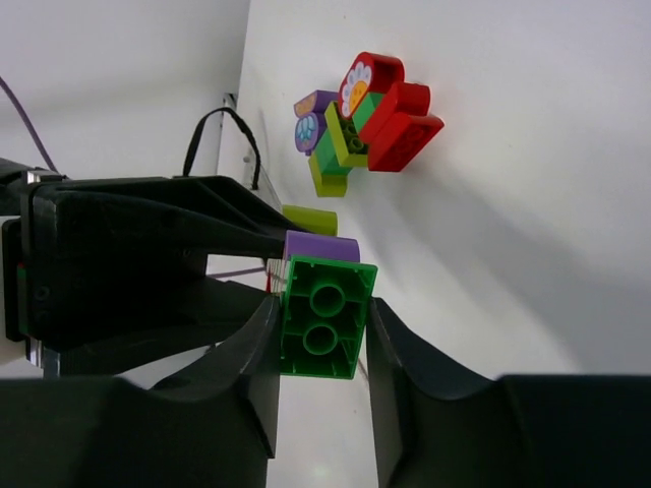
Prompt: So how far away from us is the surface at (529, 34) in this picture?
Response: About 231 millimeters.

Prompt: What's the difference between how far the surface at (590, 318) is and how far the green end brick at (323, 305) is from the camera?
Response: About 61 millimeters.

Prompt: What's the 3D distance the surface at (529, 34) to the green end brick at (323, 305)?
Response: About 205 millimeters.

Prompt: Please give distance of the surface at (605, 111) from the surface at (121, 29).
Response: About 811 millimeters.

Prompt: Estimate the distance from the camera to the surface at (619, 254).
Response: About 195 millimeters.

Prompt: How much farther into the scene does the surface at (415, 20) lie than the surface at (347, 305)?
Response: About 163 millimeters.

